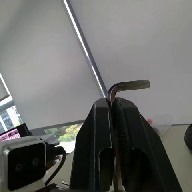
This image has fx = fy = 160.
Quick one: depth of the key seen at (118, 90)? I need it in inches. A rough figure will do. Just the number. 4
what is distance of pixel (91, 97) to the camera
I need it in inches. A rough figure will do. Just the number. 40
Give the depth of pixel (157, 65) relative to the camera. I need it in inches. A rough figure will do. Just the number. 27
